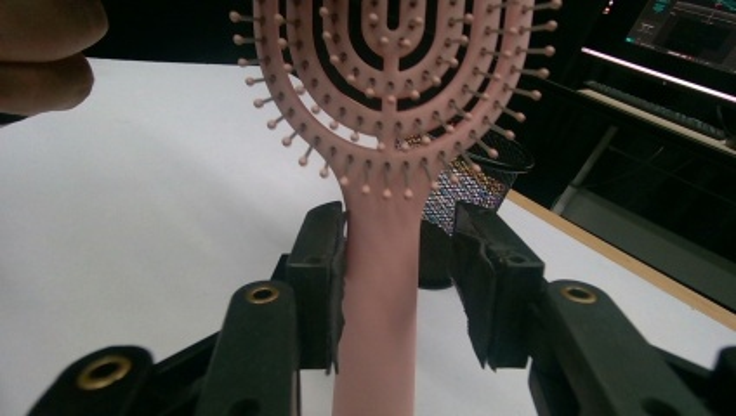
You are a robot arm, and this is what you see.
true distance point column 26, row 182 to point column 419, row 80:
10.0 in
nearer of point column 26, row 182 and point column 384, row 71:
point column 384, row 71
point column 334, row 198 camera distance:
12.5 in
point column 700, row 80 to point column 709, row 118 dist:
5.1 in
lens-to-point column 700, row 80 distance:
49.0 in
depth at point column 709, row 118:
49.1 in
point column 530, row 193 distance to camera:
65.5 in
